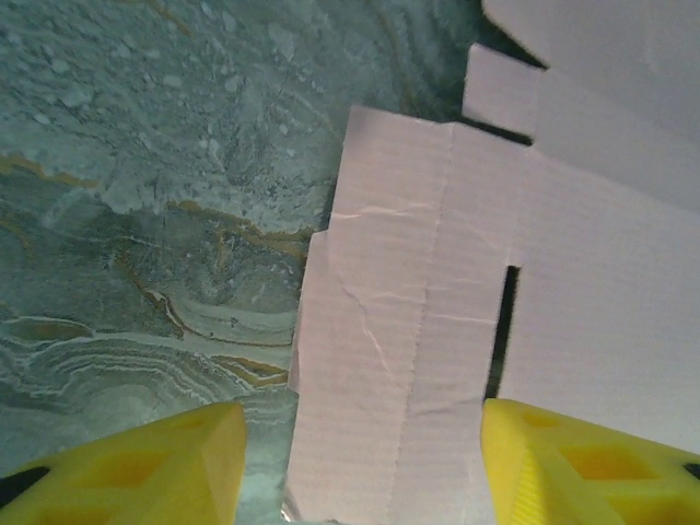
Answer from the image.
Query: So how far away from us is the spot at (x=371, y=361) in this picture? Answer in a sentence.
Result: The distance between the lens and the spot at (x=371, y=361) is 13.4 centimeters.
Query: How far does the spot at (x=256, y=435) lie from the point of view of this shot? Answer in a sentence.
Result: The spot at (x=256, y=435) appears at a camera distance of 12.5 centimeters.
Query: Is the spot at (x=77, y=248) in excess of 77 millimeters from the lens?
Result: Yes
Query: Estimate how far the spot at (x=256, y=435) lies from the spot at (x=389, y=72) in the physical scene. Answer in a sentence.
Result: The actual distance between the spot at (x=389, y=72) and the spot at (x=256, y=435) is close to 12.2 centimeters.
